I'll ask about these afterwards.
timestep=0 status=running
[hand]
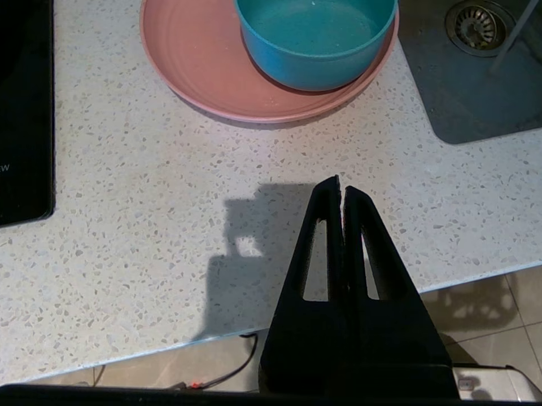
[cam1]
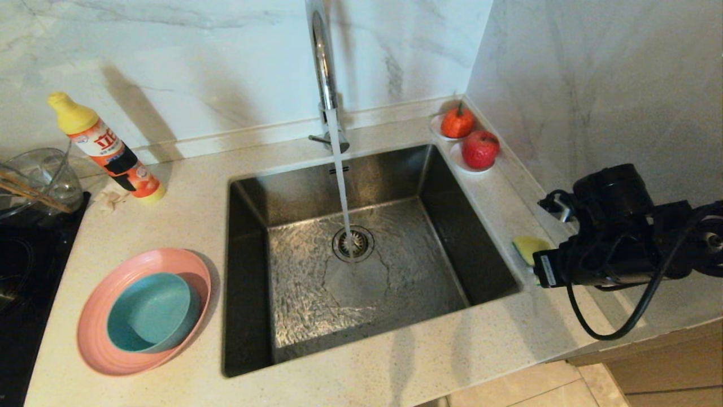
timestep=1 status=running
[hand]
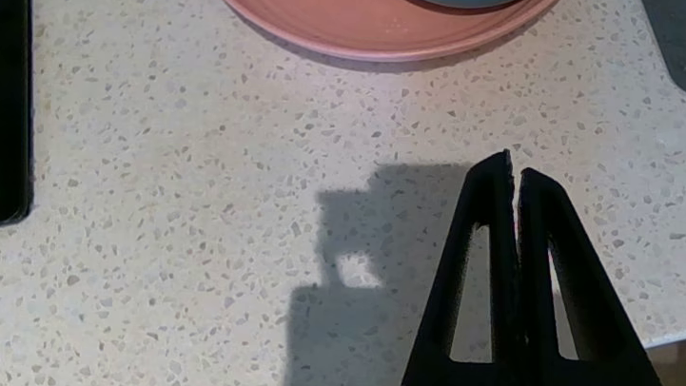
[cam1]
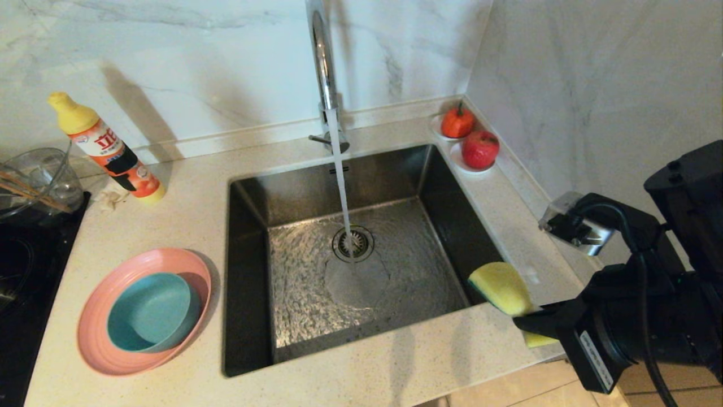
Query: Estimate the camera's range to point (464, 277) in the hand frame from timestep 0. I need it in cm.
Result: 23.9cm.
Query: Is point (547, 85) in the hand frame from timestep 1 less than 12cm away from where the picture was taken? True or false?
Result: False.
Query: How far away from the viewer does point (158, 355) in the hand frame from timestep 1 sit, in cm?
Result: 26.5cm.
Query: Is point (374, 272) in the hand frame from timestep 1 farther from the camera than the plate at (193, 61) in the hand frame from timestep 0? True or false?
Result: False.
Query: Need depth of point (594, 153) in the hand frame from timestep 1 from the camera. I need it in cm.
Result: 25.7cm.
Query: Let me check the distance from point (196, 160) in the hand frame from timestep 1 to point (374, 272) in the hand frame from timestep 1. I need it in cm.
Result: 9.5cm.
